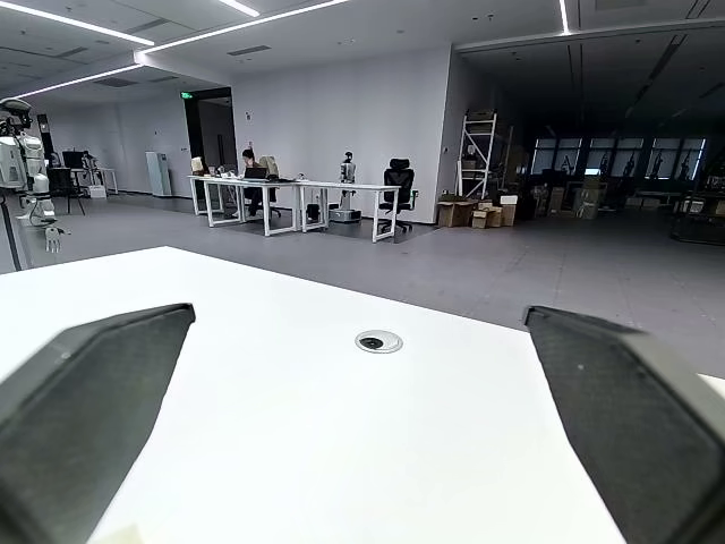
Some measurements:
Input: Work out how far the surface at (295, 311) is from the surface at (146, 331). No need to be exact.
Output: Approx. 45 cm.
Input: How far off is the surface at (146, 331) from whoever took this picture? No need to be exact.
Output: Approx. 8 cm.
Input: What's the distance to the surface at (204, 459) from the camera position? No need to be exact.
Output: Approx. 25 cm.
